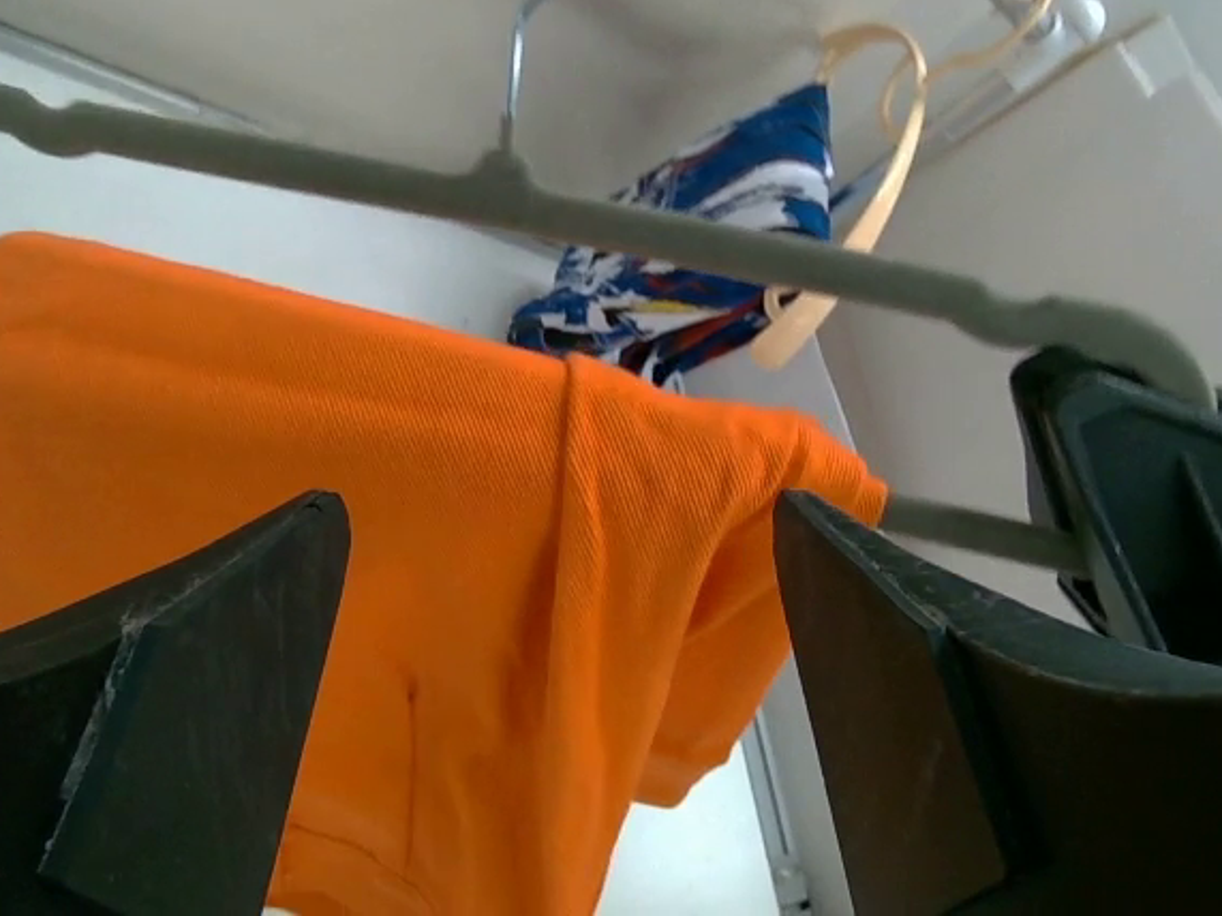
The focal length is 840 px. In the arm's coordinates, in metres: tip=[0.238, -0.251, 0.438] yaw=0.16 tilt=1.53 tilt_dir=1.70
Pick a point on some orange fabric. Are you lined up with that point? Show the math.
Orange fabric: at (563, 643)
Spot straight below the gripper: (15, 830)
Error right in the image: about 0.048 m
Error up in the image: about 0.003 m
Image right, in the arm's axes = (cos(yaw), sin(yaw)) = (cos(0.16), sin(0.16)) = (0.987, 0.159)
Image up, in the arm's axes = (-sin(yaw), cos(yaw)) = (-0.159, 0.987)
Move = error right * image right + error up * image up = 0.048 * (0.987, 0.159) + 0.003 * (-0.159, 0.987) = (0.047, 0.011) m
Target = tip + move = (0.238, -0.251) + (0.047, 0.011) = (0.285, -0.240) m
Length of the move = sqrt(0.047^2 + 0.011^2) = 0.048 m
Lined up (within 0.02 m)? 0.048 >= 0.02, so no
